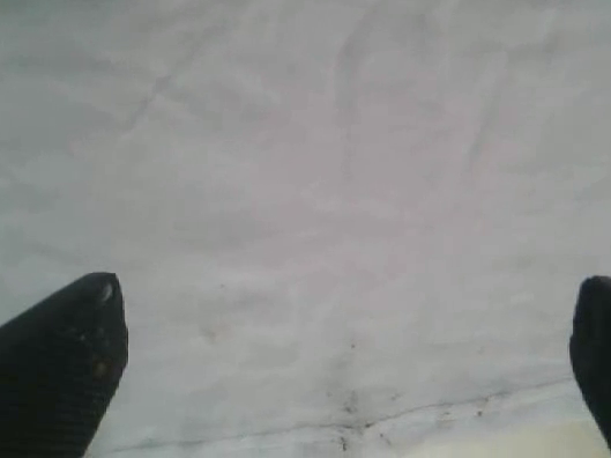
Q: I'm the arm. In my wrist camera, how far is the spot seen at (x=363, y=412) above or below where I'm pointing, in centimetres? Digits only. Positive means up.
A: -8.6
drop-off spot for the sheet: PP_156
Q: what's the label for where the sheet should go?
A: the sheet should go to PP_156.
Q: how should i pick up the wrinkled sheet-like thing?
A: pinch it gently at a loose edge or fold and lift slowly so it doesn't snag or tear.
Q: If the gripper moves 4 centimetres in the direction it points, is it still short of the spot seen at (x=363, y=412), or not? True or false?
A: True.
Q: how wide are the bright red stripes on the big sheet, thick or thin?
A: there aren't any red stripes, the sheet is mostly plain with some dark marks near the bottom.
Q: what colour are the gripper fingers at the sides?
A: they're black.
